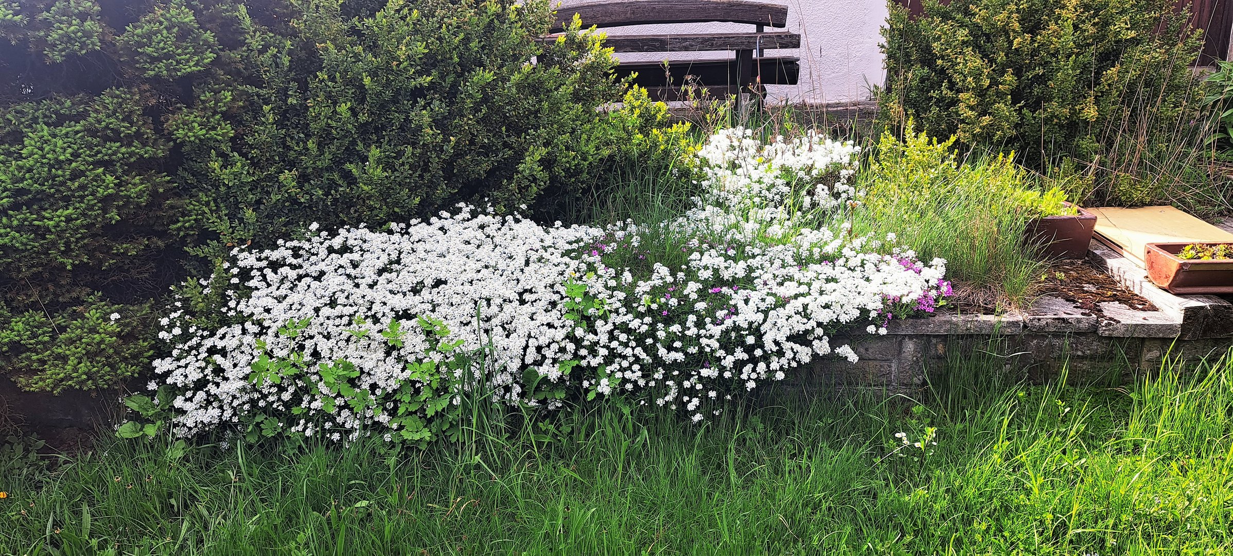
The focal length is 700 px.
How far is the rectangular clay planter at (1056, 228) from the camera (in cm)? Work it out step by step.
Edges: (1025, 230), (1093, 230)
Actual size ≈ 33.0 cm
Size in the image = 1093 − 1025 = 68 px
Distance = focal length × actual size ÷ size in the image = 700 × 33.0 ÷ 68 = 339.7 cm
